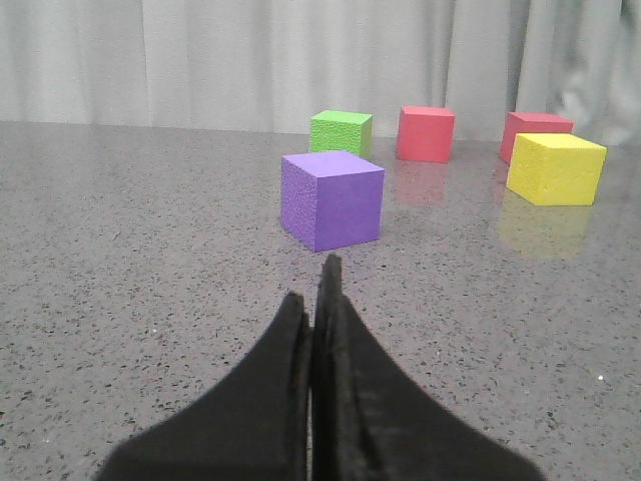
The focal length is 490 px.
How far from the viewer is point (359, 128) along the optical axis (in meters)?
0.536

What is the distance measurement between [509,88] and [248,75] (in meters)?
0.389

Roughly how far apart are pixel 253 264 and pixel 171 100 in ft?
1.527

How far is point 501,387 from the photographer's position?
0.790ft

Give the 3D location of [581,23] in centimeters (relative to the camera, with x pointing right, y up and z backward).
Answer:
(37.6, 28.2, -71.7)

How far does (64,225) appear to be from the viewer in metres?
0.392

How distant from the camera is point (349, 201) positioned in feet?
1.203

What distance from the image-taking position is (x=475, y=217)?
1.485 ft

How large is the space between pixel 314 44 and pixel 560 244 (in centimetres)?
45.4

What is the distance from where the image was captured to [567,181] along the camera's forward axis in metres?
0.485

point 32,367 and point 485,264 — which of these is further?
point 485,264

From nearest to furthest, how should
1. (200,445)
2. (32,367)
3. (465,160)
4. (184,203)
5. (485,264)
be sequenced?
(200,445), (32,367), (485,264), (184,203), (465,160)

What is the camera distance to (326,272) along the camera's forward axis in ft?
0.400

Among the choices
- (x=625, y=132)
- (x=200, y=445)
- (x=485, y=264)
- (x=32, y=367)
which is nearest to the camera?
(x=200, y=445)

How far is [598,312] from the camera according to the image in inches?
12.21

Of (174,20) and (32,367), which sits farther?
(174,20)

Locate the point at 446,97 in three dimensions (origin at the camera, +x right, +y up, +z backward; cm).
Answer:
(18.6, 18.0, -73.5)

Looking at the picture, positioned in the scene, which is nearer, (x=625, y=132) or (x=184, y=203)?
(x=184, y=203)

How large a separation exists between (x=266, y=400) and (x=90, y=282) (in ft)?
0.928

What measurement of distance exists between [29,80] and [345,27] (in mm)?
461

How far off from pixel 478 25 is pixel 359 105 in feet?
0.646

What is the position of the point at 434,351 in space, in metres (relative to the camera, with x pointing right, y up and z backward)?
(0.061, -0.071, -0.265)

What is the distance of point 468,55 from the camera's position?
2.324ft
